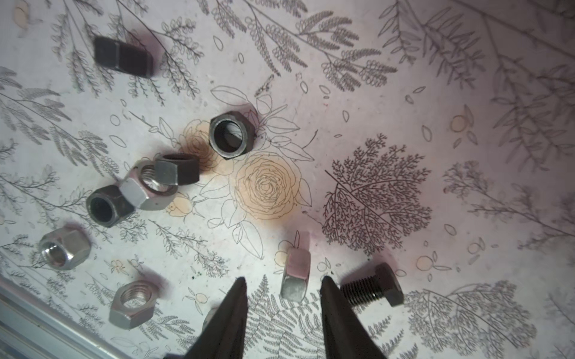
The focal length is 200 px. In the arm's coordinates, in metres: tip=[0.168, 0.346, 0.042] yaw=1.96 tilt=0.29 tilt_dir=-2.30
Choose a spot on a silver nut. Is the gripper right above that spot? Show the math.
Silver nut: at (295, 273)
Spot straight below the gripper: (283, 279)
Gap right in the picture ≈ 0.006 m
Gap up in the picture ≈ 0.003 m
Picture right, in the arm's axes = (cos(yaw), sin(yaw)) = (cos(1.96), sin(1.96)) = (-0.379, 0.925)
Picture up, in the arm's axes = (-sin(yaw), cos(yaw)) = (-0.925, -0.379)
Move = gap right × picture right + gap up × picture up = 0.006 × (-0.379, 0.925) + 0.003 × (-0.925, -0.379) = (-0.005, 0.004) m
Target = tip + move = (0.168, 0.346) + (-0.005, 0.004) = (0.163, 0.350) m
Distance to move = √((-0.005)² + 0.004²) = 0.006 m
Lined up (within 0.02 m)? 0.006 < 0.02, so yes
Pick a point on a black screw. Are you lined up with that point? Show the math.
Black screw: at (373, 287)
Spot straight below the gripper: (283, 279)
Gap right in the picture ≈ 0.048 m
Gap up in the picture ≈ -0.010 m
Picture right, in the arm's axes = (cos(yaw), sin(yaw)) = (cos(1.96), sin(1.96)) = (-0.379, 0.925)
Picture up, in the arm's axes = (-sin(yaw), cos(yaw)) = (-0.925, -0.379)
Move = gap right × picture right + gap up × picture up = 0.048 × (-0.379, 0.925) + (-0.010) × (-0.925, -0.379) = (-0.009, 0.048) m
Target = tip + move = (0.168, 0.346) + (-0.009, 0.048) = (0.159, 0.394) m
Distance to move = √((-0.009)² + 0.048²) = 0.049 m
Lined up (within 0.02 m)? 0.049 ≥ 0.02, so no
